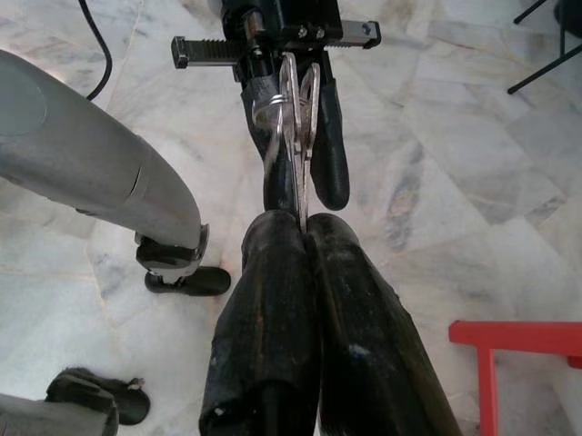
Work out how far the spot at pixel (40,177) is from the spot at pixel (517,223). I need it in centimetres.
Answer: 116.4 cm
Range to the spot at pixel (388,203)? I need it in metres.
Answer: 1.016 m
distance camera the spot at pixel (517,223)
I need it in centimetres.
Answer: 106.0 cm
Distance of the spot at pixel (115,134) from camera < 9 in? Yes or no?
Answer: No
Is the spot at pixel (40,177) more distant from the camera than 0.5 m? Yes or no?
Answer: No
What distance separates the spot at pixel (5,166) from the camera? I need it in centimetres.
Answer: 24.9 cm
